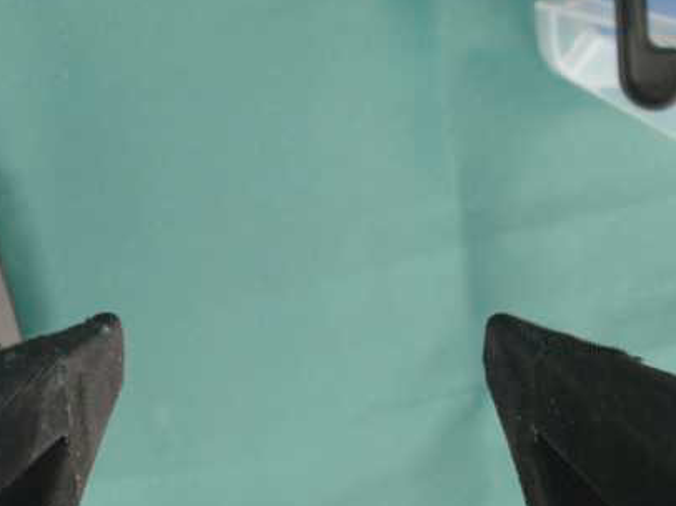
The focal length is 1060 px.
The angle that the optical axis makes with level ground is 65°.
